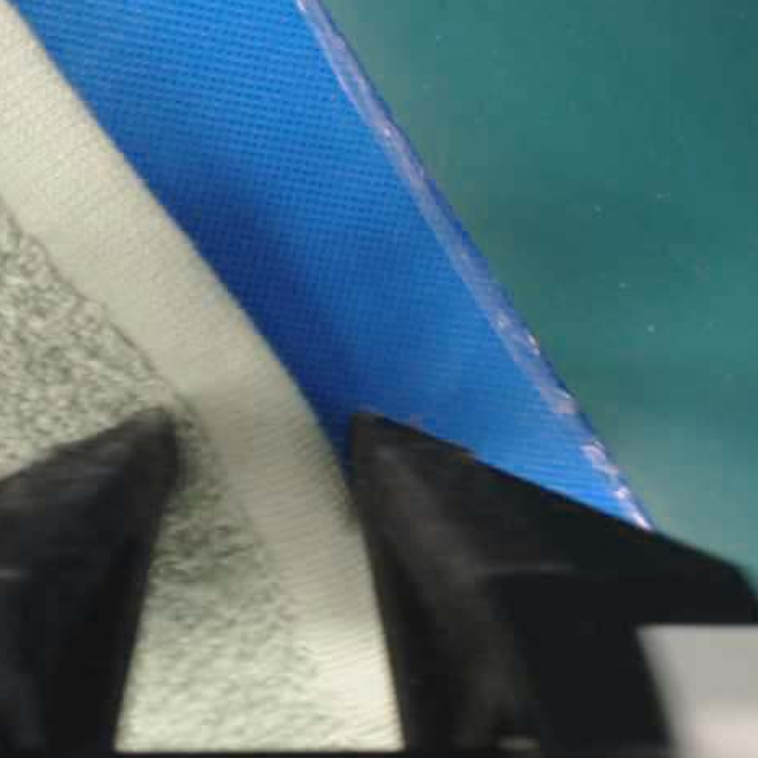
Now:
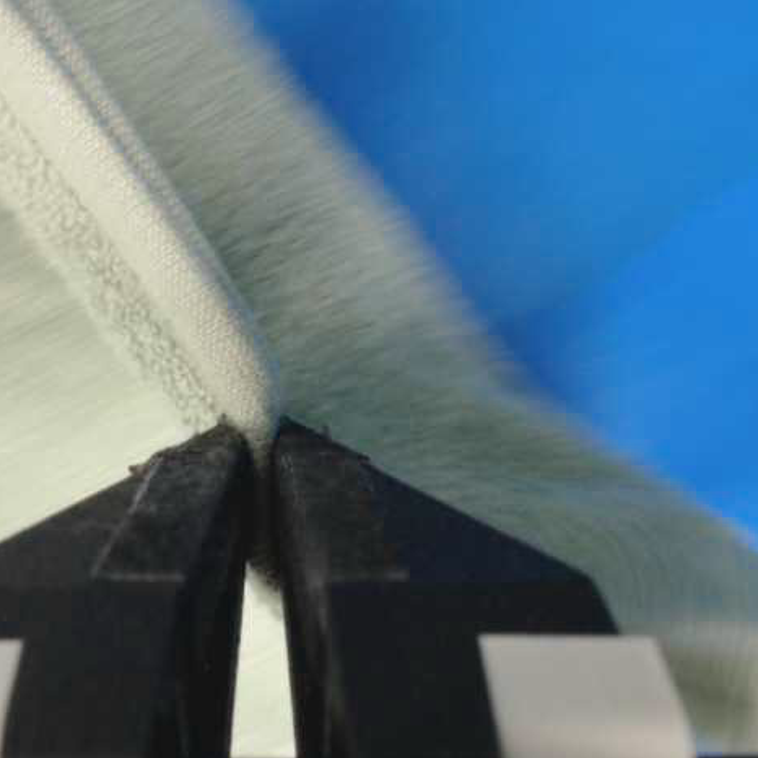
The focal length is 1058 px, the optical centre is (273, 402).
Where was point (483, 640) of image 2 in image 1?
on the gripper
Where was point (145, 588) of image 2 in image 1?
on the gripper
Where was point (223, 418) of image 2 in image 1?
moved
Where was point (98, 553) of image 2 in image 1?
on the gripper
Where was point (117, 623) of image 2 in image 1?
on the gripper
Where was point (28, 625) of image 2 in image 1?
on the gripper
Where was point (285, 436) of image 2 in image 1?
on the gripper
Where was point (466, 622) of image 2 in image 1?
on the gripper
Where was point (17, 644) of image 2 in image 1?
on the gripper
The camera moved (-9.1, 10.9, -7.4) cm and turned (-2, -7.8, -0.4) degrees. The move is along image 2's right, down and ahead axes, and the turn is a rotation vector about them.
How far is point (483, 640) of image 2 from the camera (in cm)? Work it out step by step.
Match in image 1: it moves with the camera, so can't triangulate
Depth by eye ≈ 8.0 cm
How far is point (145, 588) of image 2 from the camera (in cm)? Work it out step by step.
Match in image 1: it moves with the camera, so can't triangulate
Depth by eye ≈ 8.9 cm
